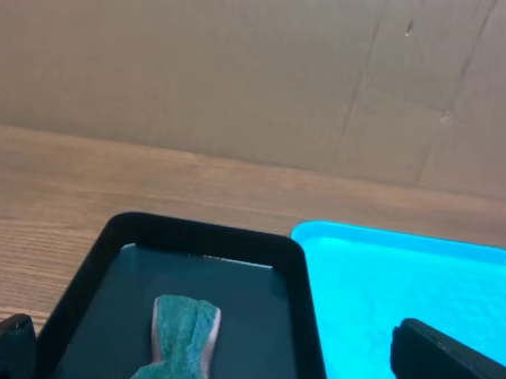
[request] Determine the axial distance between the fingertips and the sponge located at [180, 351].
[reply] 11.1 cm
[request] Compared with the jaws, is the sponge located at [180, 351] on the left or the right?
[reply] left
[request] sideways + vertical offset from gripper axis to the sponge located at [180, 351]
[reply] 2.4 cm to the left, 12.9 cm down
